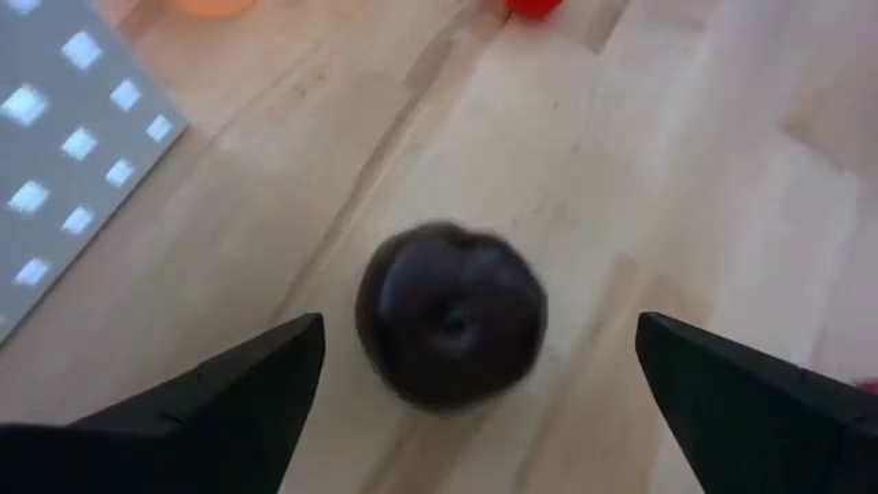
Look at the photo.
- the dark round fruit seen at (453, 295) width estimate: 49 millimeters
